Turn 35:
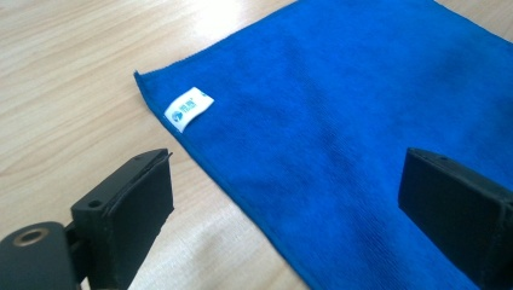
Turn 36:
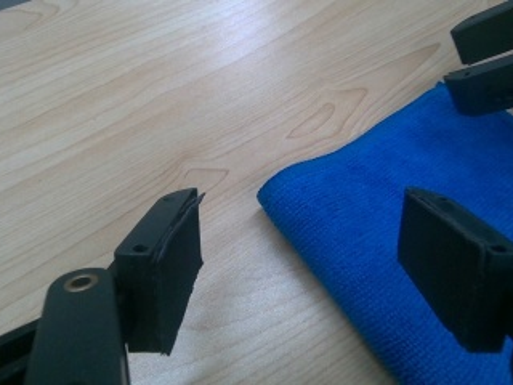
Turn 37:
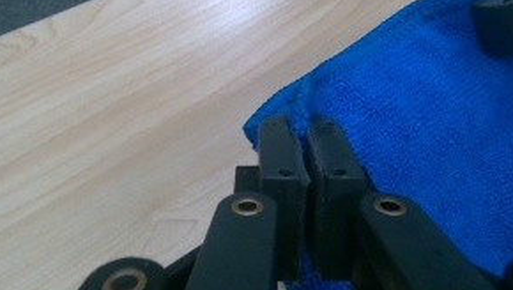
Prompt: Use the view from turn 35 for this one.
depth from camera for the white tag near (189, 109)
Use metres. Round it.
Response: 0.19 metres

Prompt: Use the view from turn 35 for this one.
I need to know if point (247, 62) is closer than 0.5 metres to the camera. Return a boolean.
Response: True

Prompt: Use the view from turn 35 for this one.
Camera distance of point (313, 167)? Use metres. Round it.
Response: 0.18 metres

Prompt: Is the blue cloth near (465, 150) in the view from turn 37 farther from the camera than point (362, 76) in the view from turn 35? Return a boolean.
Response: False

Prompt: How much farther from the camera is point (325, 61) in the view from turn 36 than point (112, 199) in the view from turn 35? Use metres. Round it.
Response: 0.15 metres

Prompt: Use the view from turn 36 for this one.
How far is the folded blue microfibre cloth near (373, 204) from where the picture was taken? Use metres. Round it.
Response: 0.16 metres

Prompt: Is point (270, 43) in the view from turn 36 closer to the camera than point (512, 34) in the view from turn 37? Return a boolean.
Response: False

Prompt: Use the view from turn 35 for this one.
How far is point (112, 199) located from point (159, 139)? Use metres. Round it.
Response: 0.12 metres

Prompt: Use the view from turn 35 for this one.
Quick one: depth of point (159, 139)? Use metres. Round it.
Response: 0.18 metres

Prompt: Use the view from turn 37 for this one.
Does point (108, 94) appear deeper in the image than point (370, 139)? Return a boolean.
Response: True

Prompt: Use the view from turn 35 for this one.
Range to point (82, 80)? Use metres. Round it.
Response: 0.20 metres

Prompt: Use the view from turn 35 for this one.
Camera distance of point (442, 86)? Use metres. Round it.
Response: 0.22 metres

